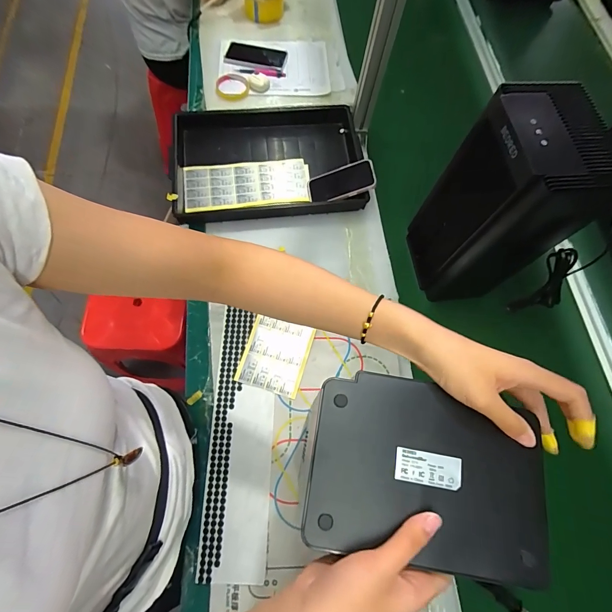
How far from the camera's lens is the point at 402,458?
0.958ft

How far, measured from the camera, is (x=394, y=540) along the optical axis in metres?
0.260

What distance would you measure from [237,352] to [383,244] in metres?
0.396

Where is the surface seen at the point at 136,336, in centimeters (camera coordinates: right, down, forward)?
(-45.6, 8.3, 93.4)

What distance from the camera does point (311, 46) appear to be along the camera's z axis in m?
0.973

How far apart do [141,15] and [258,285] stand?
51.52 inches

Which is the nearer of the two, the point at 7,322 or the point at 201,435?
the point at 7,322

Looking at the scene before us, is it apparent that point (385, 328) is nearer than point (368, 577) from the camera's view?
No

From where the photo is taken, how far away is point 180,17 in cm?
112.8

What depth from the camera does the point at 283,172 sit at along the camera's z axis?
81.5 cm

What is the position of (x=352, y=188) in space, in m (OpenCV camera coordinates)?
(0.101, -0.258, 0.763)

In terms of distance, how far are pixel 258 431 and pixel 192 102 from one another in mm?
856

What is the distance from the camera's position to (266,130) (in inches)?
34.28

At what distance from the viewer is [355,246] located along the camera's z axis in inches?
31.26

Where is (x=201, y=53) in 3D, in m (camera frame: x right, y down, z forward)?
(-0.294, -0.713, 0.978)

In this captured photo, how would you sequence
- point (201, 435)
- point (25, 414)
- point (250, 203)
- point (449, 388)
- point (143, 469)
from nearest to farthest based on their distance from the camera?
point (25, 414) < point (449, 388) < point (143, 469) < point (201, 435) < point (250, 203)

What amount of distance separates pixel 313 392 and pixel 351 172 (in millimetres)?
483

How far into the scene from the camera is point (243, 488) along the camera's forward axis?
588mm

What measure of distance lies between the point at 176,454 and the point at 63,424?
0.248 metres

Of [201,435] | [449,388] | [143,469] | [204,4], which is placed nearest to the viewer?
[449,388]

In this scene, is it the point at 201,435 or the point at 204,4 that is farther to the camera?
the point at 204,4

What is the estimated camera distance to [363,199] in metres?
0.752

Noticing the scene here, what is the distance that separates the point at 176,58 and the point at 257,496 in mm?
1392
